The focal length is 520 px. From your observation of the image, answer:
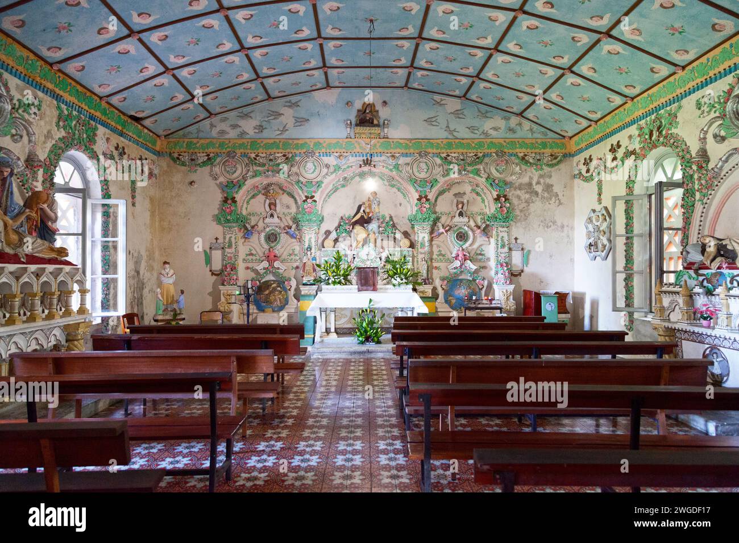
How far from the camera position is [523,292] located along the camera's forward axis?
13.7 m

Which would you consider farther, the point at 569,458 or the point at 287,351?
the point at 287,351

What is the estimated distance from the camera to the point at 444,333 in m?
6.48

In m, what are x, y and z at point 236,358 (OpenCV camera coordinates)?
(-1.19, 0.78, 4.65)

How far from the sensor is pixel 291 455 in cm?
466

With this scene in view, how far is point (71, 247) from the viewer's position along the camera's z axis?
10.0m

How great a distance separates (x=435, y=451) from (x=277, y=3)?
25.3 feet

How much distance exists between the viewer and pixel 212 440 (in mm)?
3771

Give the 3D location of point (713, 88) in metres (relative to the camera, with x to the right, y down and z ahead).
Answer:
(5.33, -2.83, 8.05)

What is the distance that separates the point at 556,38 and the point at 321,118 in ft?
21.2

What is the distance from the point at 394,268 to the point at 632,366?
861 centimetres

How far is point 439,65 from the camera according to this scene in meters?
11.4

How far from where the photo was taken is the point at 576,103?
11.6m

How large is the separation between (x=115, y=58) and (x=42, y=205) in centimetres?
292

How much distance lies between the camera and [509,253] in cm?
1387

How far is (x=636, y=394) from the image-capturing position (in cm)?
312

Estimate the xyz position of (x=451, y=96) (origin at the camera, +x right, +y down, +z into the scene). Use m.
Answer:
(2.10, -4.51, 13.43)

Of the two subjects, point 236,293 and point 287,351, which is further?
point 236,293

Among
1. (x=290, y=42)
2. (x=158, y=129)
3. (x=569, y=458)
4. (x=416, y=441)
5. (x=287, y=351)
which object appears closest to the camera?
(x=569, y=458)

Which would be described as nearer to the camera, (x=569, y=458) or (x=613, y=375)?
(x=569, y=458)

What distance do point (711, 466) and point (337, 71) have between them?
11467 mm

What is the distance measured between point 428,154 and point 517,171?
2405 millimetres

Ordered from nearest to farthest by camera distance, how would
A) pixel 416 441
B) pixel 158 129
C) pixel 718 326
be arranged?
pixel 416 441, pixel 718 326, pixel 158 129
